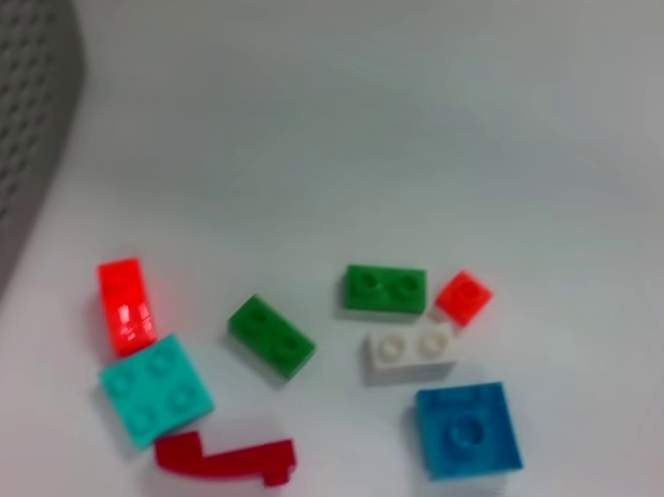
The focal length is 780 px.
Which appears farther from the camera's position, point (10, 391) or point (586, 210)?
point (586, 210)

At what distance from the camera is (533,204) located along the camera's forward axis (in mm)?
329

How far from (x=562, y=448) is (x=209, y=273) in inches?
5.78

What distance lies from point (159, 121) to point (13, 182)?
0.079 m

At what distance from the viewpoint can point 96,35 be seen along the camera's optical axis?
34.6 cm

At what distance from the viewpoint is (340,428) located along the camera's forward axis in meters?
0.284

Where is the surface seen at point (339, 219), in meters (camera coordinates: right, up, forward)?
(0.003, 0.012, 0.319)

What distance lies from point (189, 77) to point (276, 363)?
5.38 inches

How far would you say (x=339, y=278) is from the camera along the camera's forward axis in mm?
308

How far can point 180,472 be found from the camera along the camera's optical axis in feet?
0.857

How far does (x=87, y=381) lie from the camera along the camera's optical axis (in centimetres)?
28.3

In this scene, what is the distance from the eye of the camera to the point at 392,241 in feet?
1.040

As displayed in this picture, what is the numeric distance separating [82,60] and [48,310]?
104mm

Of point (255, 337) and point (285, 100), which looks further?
point (285, 100)

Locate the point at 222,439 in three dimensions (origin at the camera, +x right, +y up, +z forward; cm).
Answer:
(-3.9, -6.9, 27.9)

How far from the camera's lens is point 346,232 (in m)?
0.317

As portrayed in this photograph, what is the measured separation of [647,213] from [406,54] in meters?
0.123

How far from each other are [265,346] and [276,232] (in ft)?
0.170

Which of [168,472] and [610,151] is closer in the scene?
[168,472]

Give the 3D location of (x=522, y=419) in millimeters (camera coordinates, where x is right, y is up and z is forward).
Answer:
(70, -63, 292)

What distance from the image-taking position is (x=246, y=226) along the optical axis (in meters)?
0.314
